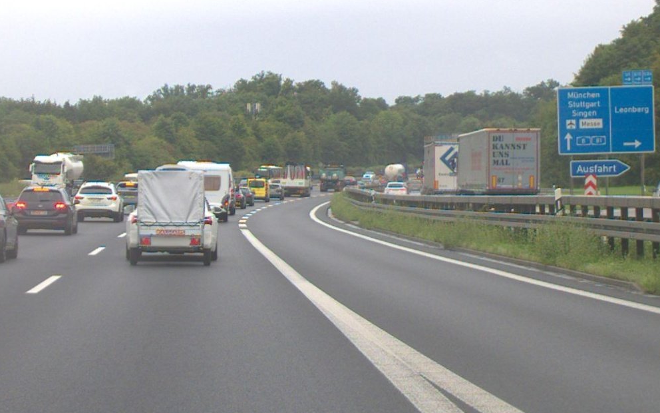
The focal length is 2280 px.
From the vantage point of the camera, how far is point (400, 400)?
53.2 ft

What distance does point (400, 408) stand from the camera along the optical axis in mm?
15782

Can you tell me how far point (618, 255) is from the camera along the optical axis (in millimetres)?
41172

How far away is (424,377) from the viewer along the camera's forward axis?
18152mm

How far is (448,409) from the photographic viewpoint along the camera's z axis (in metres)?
15.7

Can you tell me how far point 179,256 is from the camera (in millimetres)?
42063
